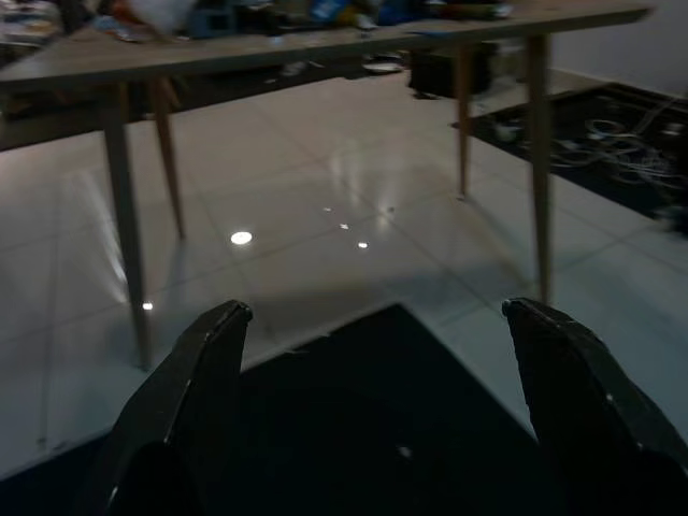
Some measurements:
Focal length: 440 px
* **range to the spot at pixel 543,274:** 107.2 cm
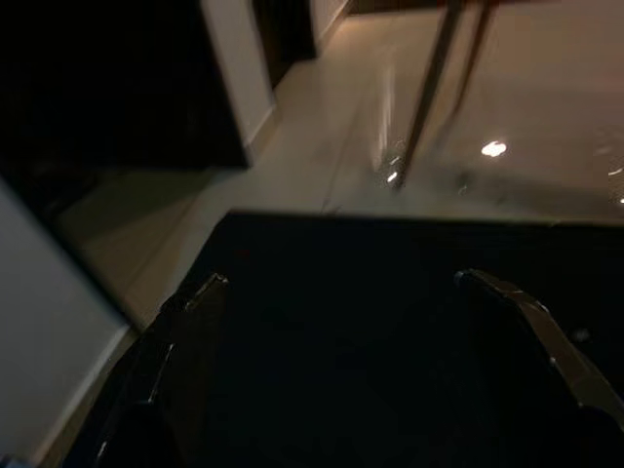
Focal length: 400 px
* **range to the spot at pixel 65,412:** 78.8 cm
